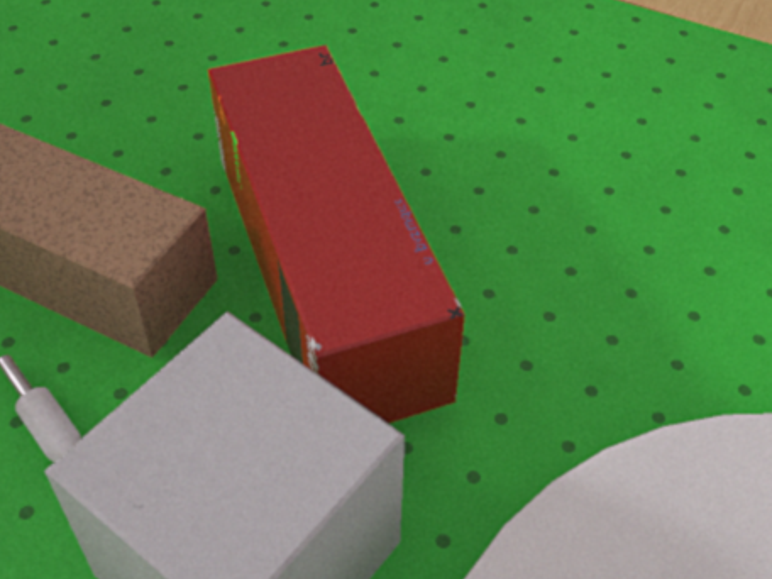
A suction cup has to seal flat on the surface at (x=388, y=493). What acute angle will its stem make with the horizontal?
About 0 degrees
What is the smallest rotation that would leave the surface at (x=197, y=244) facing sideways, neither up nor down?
About 0 degrees
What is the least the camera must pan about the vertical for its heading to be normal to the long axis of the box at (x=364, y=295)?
About 70 degrees
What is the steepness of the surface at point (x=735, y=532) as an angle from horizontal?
About 25 degrees
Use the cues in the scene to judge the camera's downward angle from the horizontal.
About 51 degrees
